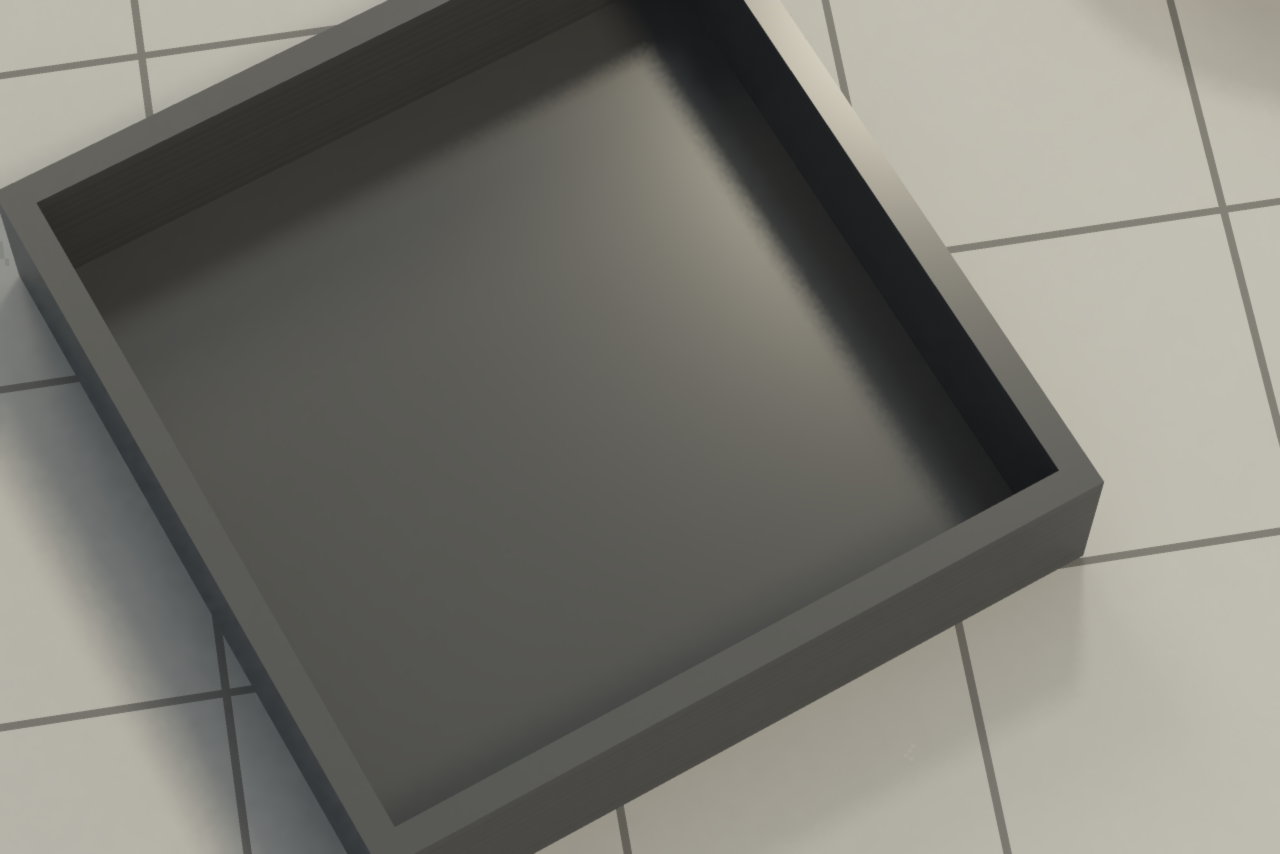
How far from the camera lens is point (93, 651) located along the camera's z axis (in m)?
0.605

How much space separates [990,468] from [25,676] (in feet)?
0.494

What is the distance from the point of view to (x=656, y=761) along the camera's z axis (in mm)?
586

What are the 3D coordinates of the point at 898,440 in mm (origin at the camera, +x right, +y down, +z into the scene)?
(40, 2, 617)

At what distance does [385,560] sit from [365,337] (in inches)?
1.49

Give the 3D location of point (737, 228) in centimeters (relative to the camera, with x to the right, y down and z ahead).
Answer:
(1.5, -3.1, 63.2)

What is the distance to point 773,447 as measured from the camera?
2.023 feet

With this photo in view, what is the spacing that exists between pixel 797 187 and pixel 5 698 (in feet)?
0.485

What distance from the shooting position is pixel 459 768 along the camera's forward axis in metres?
0.595

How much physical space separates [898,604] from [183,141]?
0.431 feet

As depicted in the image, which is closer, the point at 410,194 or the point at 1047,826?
the point at 1047,826

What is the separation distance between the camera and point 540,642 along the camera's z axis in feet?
1.979

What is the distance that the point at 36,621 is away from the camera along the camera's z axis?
1.992 feet

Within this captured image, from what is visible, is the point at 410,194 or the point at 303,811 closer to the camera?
the point at 303,811

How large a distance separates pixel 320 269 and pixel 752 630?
0.297ft

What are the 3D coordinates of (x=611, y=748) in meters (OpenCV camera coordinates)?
(-0.004, 0.046, 0.570)

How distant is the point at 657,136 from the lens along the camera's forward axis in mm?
639

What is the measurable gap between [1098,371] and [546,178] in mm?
92

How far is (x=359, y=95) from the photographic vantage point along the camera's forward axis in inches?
24.78

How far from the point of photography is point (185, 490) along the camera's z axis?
1.920 ft
